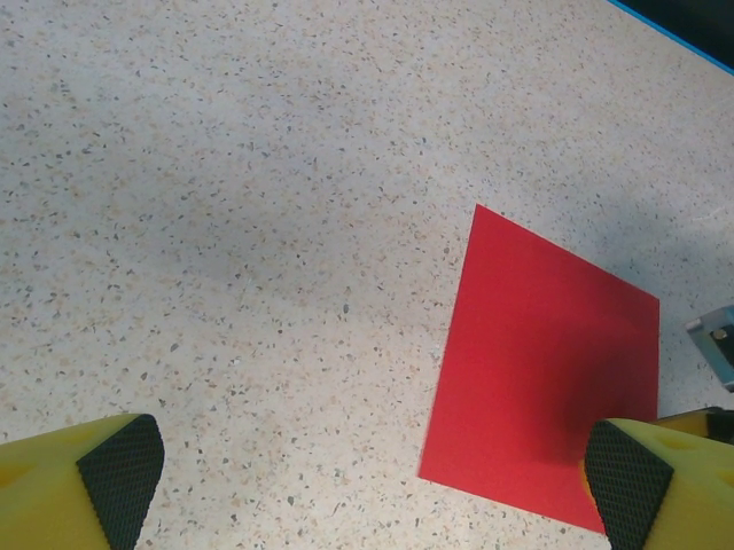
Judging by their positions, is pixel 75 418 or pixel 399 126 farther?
pixel 399 126

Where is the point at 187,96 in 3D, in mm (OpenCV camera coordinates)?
(-107, -106, 263)

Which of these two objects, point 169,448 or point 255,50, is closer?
point 169,448

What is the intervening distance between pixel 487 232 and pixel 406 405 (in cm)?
13.9

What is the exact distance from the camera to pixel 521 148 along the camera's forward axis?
361 millimetres

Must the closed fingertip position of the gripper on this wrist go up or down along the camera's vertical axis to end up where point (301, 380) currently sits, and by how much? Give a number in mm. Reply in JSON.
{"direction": "down", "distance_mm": 24}

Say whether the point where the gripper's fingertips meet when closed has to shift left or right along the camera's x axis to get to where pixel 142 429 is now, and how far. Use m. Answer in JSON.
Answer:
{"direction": "left", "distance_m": 0.045}

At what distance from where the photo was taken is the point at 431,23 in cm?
36.2

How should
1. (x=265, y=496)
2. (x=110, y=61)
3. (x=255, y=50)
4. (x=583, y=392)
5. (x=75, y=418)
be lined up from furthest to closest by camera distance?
(x=583, y=392) > (x=255, y=50) > (x=110, y=61) > (x=265, y=496) > (x=75, y=418)

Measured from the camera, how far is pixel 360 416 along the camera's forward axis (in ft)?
0.820

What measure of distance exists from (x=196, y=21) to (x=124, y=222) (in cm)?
14.4

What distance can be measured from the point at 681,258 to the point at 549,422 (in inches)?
8.84

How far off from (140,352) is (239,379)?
0.049m

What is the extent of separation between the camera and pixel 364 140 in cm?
30.3

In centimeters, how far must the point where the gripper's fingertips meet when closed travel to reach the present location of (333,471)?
16.0

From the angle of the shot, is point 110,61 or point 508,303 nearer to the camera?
point 110,61

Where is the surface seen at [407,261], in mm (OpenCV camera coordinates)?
(26, -8, 290)

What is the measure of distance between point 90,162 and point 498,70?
0.316 metres

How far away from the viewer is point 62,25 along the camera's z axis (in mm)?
247

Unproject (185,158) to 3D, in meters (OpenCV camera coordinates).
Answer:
(-0.103, -0.066, 0.252)

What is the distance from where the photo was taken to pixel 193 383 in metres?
0.222

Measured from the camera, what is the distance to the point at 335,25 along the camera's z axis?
322mm

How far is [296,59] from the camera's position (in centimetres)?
30.1

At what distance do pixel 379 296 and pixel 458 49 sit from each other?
0.748 ft

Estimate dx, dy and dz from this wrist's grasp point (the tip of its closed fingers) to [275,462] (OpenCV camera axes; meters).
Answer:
(-0.048, 0.062, 0.133)

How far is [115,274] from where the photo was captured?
0.729ft

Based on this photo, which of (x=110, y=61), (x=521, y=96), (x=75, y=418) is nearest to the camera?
(x=75, y=418)
